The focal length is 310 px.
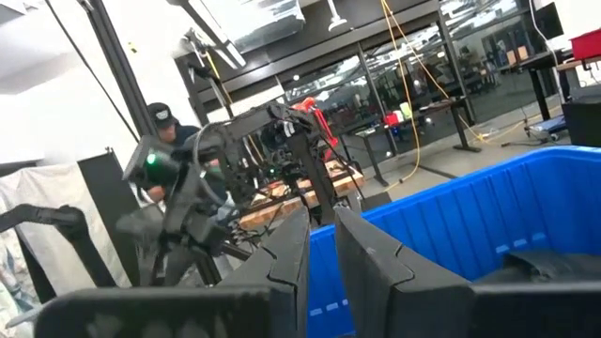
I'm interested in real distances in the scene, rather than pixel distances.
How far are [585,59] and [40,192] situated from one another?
5.195m

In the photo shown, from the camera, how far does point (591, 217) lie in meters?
0.461

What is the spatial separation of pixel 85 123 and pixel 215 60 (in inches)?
89.29

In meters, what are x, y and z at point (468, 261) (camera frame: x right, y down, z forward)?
(0.296, 0.167, 0.531)

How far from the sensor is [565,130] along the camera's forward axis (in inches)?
132.00

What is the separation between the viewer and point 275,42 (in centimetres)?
502.0

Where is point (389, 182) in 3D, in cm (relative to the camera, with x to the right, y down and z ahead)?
(125.3, 23.0, 424.9)

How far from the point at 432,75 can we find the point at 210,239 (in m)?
5.037

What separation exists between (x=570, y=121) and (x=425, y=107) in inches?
66.95

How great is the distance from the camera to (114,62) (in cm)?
69.9

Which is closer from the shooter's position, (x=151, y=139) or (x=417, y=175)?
(x=151, y=139)

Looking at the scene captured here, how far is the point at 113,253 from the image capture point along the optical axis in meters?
3.132

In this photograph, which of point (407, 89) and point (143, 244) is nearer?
point (143, 244)

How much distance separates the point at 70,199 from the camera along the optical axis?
9.936 ft

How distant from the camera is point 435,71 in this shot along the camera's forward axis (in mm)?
4789

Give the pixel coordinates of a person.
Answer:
[164,127]

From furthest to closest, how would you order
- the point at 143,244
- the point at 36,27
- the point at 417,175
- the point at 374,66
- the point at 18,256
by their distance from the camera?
the point at 374,66
the point at 417,175
the point at 36,27
the point at 18,256
the point at 143,244

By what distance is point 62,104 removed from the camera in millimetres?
3513
